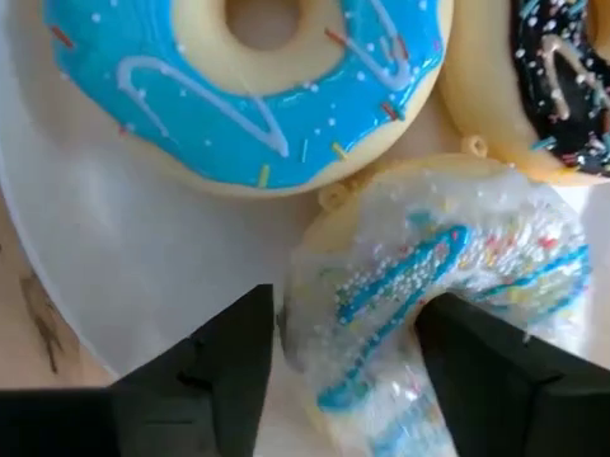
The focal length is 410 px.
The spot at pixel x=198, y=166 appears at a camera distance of 8.4 cm.
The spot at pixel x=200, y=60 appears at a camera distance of 8.0 cm.
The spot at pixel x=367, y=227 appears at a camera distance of 8.7 cm.
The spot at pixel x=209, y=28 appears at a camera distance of 8.1 cm.
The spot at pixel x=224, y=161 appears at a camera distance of 8.4 cm.
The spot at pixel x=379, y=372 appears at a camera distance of 9.1 cm.
